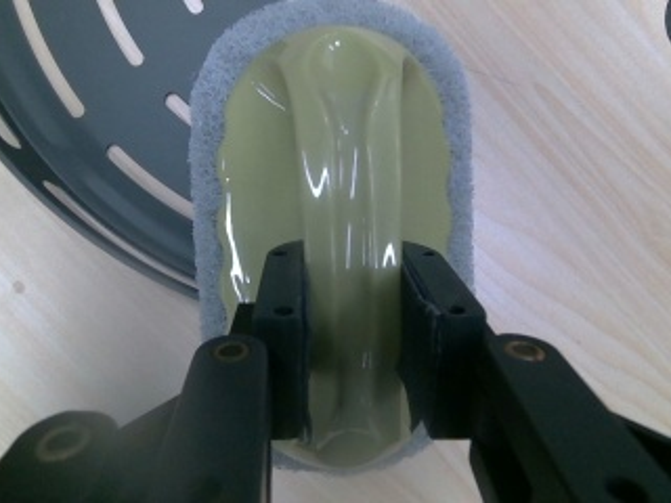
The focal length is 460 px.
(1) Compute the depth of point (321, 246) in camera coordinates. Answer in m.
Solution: 0.094m
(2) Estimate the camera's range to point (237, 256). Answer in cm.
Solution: 12.4cm
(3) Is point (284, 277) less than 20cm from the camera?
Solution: yes
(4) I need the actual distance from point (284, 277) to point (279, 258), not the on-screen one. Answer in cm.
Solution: 0.8cm
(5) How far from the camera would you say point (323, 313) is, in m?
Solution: 0.094m
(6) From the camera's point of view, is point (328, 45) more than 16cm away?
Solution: no
